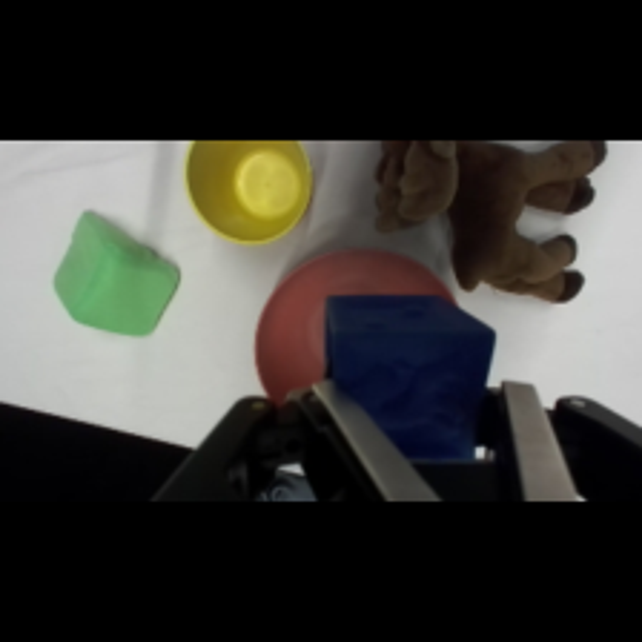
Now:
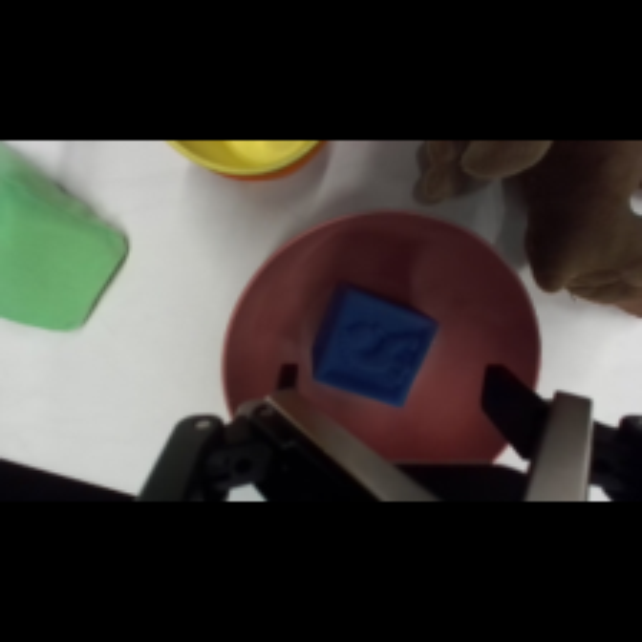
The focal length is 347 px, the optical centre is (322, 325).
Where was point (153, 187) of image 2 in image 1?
[194, 234]
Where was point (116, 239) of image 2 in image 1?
[171, 271]
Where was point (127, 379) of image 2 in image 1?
[183, 367]
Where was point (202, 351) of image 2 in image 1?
[234, 344]
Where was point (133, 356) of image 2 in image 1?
[186, 351]
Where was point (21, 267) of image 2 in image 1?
[116, 297]
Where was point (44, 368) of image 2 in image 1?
[126, 362]
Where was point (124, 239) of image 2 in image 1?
[177, 270]
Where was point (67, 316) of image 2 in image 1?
[143, 326]
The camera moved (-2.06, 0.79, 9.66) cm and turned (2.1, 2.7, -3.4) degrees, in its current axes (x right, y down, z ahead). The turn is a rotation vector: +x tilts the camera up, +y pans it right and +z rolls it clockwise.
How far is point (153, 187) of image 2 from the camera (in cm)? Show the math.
In image 1: (194, 234)
Lens distortion: small
With the camera's turn undone = (194, 234) rotated by (-2.1, -2.7, 3.4) degrees = (182, 238)
Parallax in y = 238 − 187 = 51 px
Pixels from centre = 238 − 325 = -87 px
Depth = (focal length × move down − pixels from centre × move ahead) ÷ parallax = (347 × 0.79 − (-87) × 9.66) ÷ 51 = (274.13 − (-840.42)) ÷ 51 = 1114.55 ÷ 51 = 21.9 cm
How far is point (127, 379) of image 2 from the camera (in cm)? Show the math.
In image 1: (183, 367)
Lens distortion: small
With the camera's turn undone = (183, 367) rotated by (-2.1, -2.7, 3.4) degrees = (160, 372)
Parallax in x = 160 − 127 = 33 px
Pixels from centre = 160 − 322 = -162 px
Depth = (focal length × move right − pixels from centre × move ahead) ÷ parallax = (347 × (-2.06) − (-162) × 9.66) ÷ 33 = (-714.82 − (-1564.92)) ÷ 33 = 850.1 ÷ 33 = 25.8 cm
